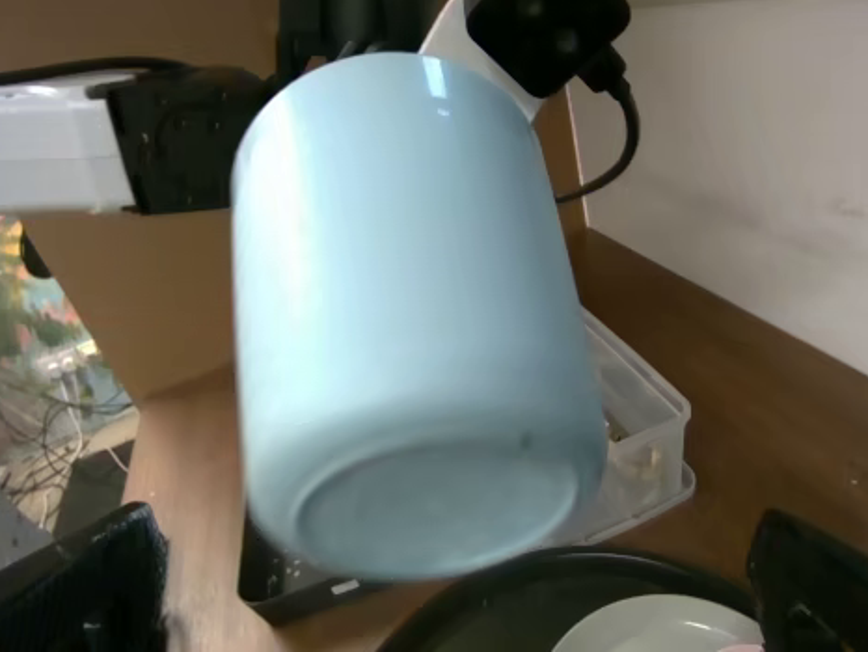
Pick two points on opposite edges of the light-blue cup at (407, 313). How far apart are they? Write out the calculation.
Actual span ~ 10.0 cm
Edges: (375, 54), (440, 575)
Span in the image = sqrt((440 - 375)**2 + (575 - 54)**2) = 525 px
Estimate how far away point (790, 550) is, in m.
0.08
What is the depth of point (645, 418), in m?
0.61
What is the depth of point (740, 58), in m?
0.63
